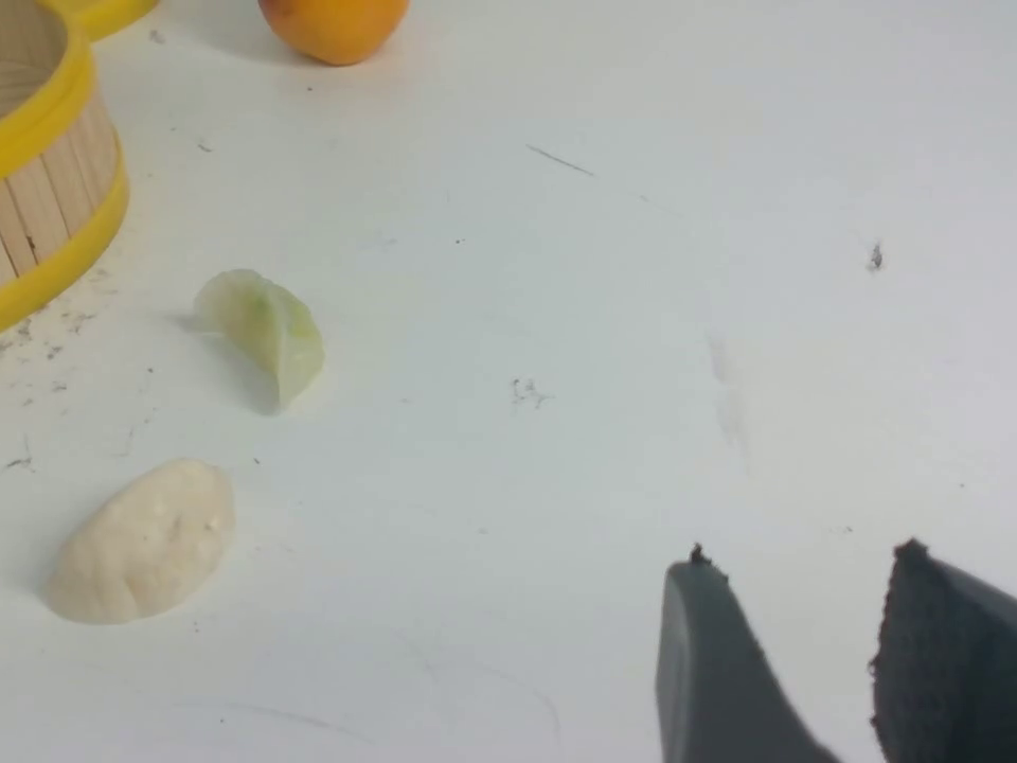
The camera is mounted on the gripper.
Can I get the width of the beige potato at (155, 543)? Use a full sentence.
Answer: The beige potato at (155, 543) has a width of 3.3 cm.
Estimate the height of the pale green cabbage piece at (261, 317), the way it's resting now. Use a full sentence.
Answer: The pale green cabbage piece at (261, 317) stands 2.4 cm high.
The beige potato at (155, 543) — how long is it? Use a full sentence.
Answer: Taking its longest dimension, the beige potato at (155, 543) measures about 5.6 cm.
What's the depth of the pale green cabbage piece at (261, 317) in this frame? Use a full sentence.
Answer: The pale green cabbage piece at (261, 317) is at a depth of 32.3 cm.
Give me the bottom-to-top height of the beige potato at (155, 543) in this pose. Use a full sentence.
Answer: The beige potato at (155, 543) rises 2.5 cm from the table.
